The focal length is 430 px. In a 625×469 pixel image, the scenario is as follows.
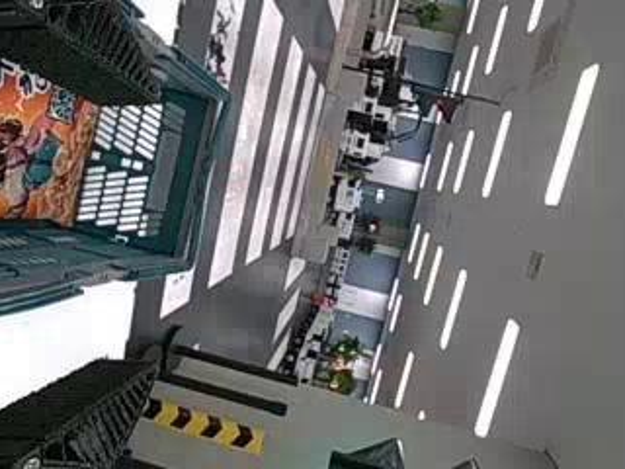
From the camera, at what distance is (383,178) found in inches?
586.18

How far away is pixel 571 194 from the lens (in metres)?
3.582

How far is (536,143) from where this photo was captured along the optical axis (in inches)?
185.35

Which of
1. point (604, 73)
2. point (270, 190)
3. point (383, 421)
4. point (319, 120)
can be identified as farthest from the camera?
point (319, 120)

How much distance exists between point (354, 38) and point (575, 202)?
4970 millimetres

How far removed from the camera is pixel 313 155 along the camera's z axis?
653.0 cm

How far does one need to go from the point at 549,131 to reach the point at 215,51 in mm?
3645

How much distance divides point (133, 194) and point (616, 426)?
2.874 metres

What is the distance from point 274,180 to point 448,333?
375.5 centimetres

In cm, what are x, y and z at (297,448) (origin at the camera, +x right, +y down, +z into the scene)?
(-8.5, 125.6, 248.0)

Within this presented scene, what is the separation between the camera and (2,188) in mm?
352

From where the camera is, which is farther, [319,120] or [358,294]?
[358,294]

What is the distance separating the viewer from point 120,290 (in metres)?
0.644

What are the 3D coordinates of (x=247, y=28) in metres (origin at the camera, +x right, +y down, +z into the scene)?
(-0.431, -1.364, 2.787)

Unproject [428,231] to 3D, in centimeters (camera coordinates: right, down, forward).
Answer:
(301.2, -7.8, 1093.6)

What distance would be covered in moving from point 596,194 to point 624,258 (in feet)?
2.359

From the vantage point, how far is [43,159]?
0.382 m

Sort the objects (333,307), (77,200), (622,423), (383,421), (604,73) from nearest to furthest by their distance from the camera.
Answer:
1. (77,200)
2. (622,423)
3. (383,421)
4. (604,73)
5. (333,307)

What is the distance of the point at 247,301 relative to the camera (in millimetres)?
4763

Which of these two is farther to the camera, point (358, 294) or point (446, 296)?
point (358, 294)

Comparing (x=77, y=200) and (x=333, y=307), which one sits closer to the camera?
(x=77, y=200)

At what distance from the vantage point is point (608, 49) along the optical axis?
140.12 inches

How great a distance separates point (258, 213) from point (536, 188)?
291.3cm
